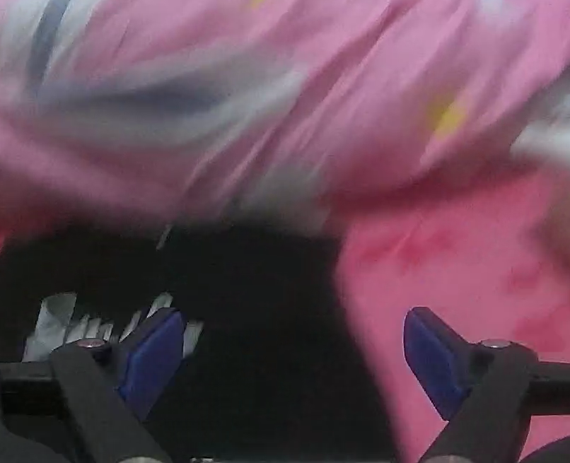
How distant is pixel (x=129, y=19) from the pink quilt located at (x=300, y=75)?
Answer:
209 millimeters
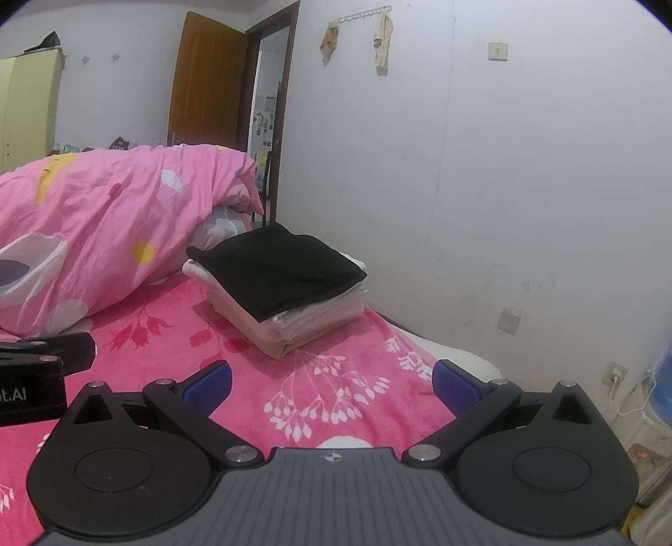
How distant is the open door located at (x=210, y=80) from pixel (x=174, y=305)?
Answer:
1964 millimeters
